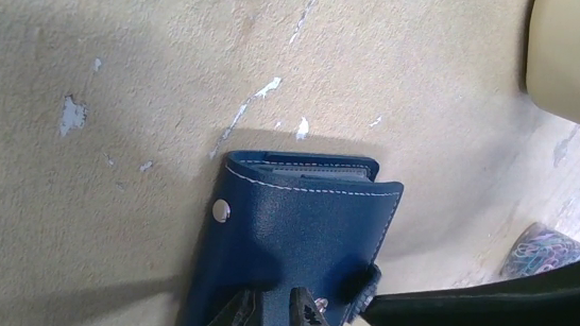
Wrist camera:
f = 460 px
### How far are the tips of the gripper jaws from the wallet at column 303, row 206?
3.1cm

